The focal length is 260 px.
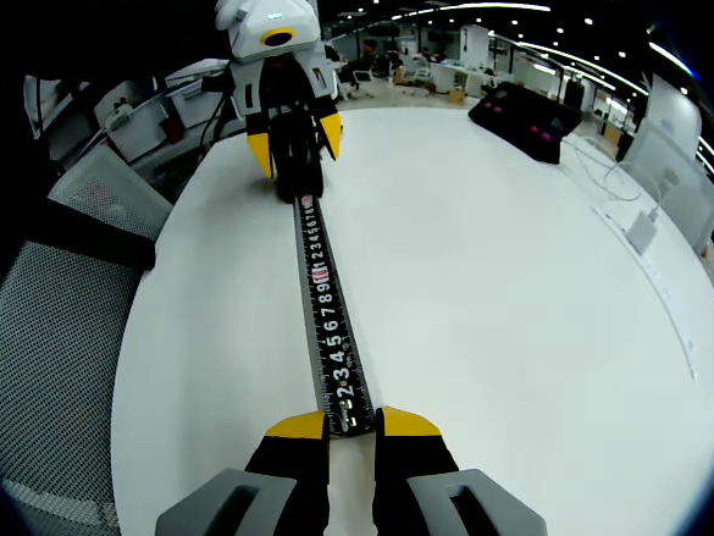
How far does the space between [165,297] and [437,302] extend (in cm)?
22.9

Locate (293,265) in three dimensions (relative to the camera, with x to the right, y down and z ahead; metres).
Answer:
(-0.050, -0.002, 0.198)

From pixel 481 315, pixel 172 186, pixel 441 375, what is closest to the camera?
pixel 441 375

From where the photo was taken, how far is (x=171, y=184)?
1.098 metres

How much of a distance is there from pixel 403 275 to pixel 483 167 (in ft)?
0.709

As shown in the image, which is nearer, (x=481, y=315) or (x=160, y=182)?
(x=481, y=315)

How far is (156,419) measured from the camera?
11.4 centimetres

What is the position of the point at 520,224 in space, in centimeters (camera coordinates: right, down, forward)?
(16.1, -4.5, 21.6)

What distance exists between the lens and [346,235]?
0.708ft

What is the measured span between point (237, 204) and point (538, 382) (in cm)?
33.1

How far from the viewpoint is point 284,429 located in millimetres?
77

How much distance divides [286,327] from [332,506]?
114mm

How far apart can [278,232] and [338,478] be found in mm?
200

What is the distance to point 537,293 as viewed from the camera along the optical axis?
16.3 centimetres

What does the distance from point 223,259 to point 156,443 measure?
0.543ft

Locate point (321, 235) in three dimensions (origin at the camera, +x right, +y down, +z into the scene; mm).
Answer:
(-28, -26, 205)

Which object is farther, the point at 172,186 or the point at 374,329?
the point at 172,186

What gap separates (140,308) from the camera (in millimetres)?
181

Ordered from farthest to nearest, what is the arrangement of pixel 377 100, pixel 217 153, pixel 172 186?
1. pixel 377 100
2. pixel 172 186
3. pixel 217 153

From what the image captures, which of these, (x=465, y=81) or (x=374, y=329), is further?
(x=465, y=81)

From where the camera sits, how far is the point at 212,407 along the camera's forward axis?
0.125m

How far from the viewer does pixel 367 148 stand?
33.4cm

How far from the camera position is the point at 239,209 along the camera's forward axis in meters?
0.266
